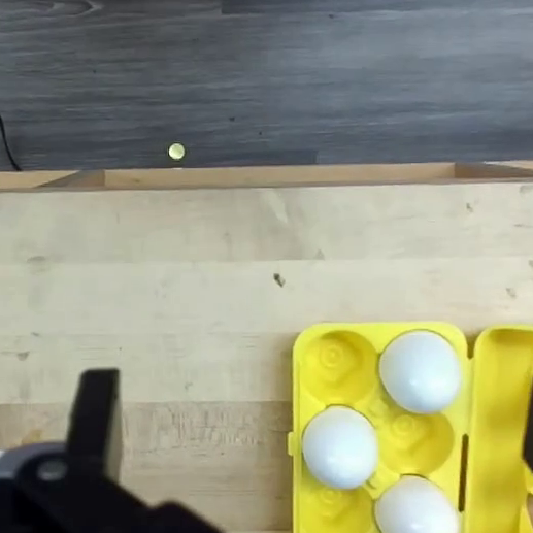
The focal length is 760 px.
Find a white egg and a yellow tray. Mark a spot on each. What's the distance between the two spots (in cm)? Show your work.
White egg: pixel (415, 364), depth ≈ 43.0 cm
Yellow tray: pixel (453, 446), depth ≈ 46.0 cm
Difference across the image ≈ 6.1 cm
Depth difference = 46.0 - 43.0 = 3.0 cm
Straight-line distance = √(difference across the image² + depth difference²) = √(6.1² + 3.0²) = 6.8 cm
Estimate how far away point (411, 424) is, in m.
0.47
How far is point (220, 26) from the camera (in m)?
1.31
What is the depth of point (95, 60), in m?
1.33
